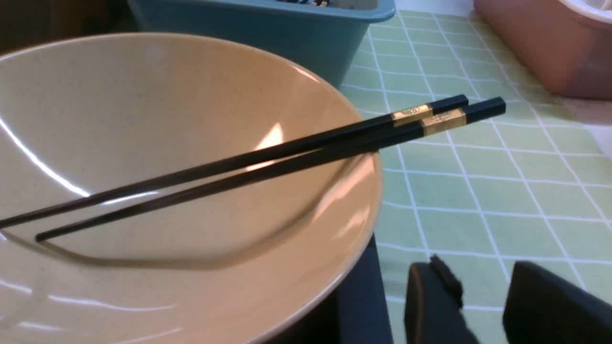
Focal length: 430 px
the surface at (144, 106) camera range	24 centimetres
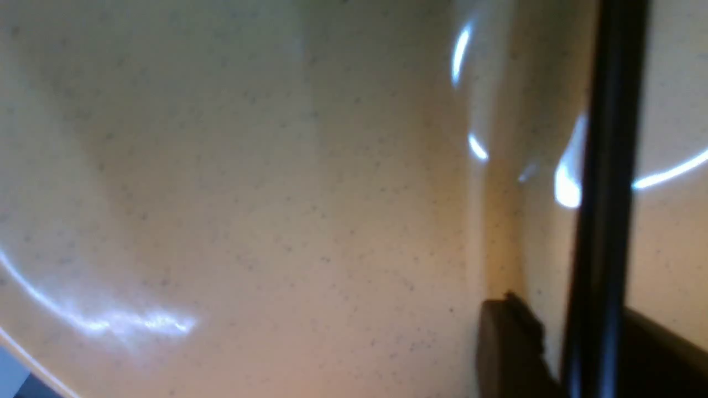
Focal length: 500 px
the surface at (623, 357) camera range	10 centimetres
